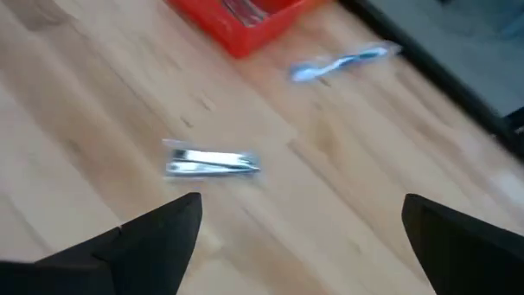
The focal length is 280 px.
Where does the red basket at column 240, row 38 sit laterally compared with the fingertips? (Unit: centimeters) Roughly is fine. 5 cm left.
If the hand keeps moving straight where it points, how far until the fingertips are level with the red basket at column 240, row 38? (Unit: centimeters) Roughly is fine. Looks like 21 cm.
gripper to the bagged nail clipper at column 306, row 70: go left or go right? Right, I think.
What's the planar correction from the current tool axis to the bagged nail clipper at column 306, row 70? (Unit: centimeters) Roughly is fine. The gripper should go 2 cm right and 4 cm up.
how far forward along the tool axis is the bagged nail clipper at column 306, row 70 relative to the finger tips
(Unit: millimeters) The bagged nail clipper at column 306, row 70 is 254 mm ahead.
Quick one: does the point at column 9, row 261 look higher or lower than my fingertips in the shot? The point at column 9, row 261 is lower in the shot.
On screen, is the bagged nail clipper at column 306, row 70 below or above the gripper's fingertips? The bagged nail clipper at column 306, row 70 appears above the gripper's fingertips in the frame.
